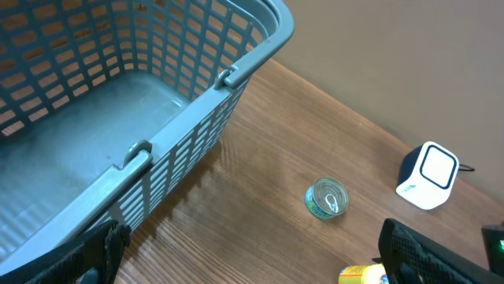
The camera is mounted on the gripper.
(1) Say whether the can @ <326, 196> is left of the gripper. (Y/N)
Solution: N
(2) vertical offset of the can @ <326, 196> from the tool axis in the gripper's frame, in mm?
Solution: 231 down
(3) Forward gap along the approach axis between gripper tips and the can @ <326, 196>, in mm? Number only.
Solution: 317
